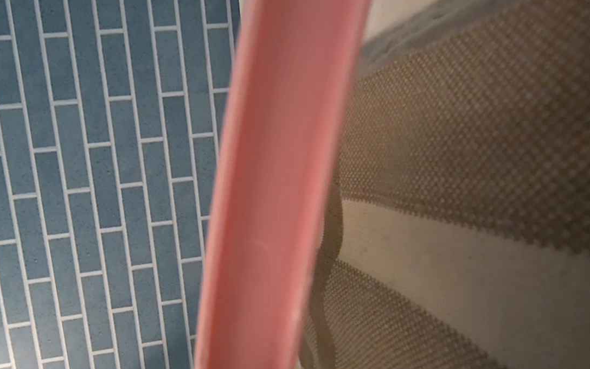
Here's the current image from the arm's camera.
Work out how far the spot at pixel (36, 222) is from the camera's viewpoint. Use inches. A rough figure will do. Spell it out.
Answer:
nineteen inches
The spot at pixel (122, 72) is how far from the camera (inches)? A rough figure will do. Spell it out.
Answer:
twenty-two inches
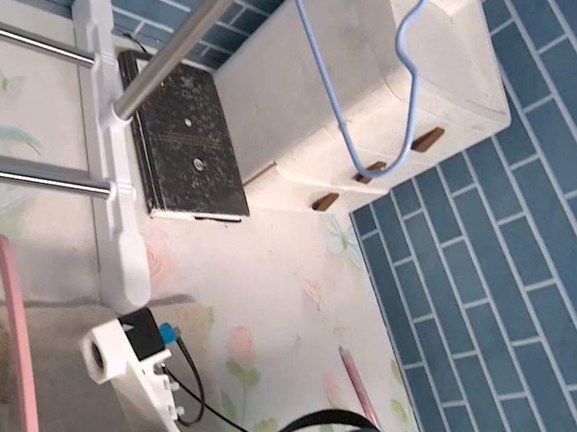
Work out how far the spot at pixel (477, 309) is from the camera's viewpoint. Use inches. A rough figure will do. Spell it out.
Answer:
thirty-two inches
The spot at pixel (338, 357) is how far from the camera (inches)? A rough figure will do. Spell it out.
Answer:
twenty-eight inches
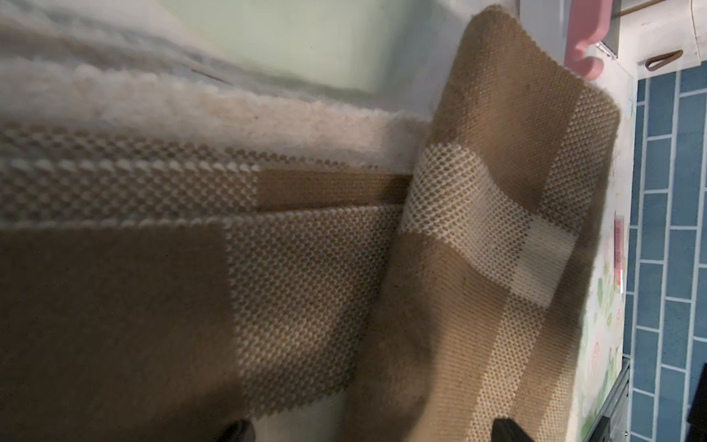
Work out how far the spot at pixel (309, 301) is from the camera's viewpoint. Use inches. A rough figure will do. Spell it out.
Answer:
four inches
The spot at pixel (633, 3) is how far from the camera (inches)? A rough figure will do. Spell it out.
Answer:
fourteen inches
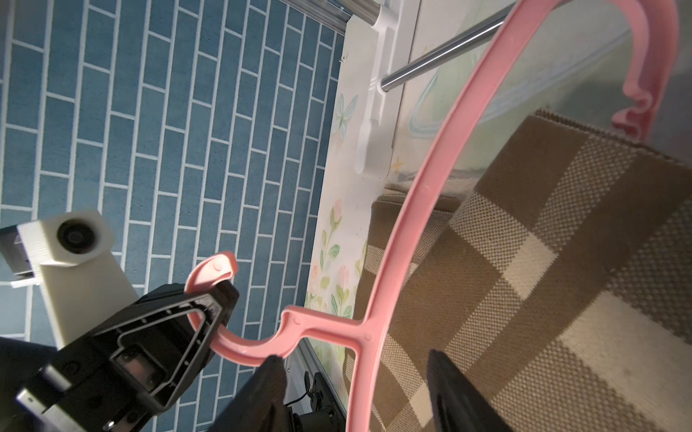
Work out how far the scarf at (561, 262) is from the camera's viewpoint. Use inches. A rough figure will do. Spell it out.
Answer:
five inches
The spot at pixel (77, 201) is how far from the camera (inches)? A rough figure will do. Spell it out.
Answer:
eighteen inches
